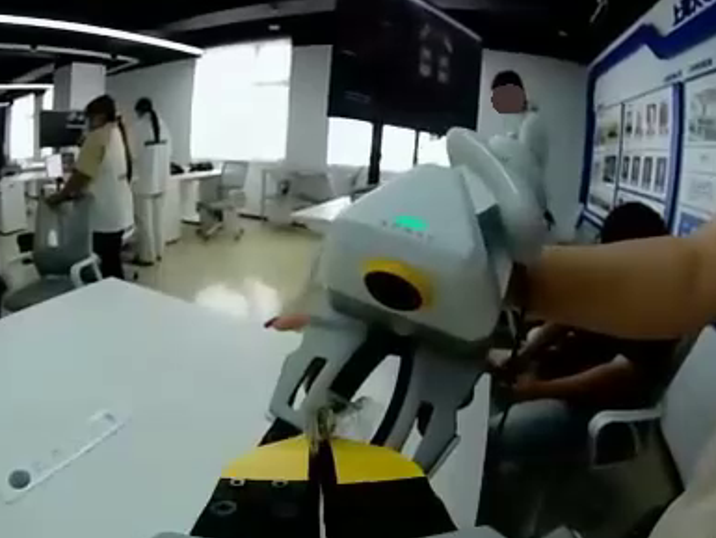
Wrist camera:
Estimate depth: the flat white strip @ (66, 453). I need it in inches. 18 inches.
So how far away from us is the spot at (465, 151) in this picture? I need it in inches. 6 inches.
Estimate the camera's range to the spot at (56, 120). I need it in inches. 102 inches.
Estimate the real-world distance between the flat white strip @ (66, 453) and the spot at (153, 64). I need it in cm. 669 centimetres.
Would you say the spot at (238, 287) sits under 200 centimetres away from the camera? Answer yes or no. No.
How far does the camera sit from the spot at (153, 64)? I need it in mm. 5237 millimetres.
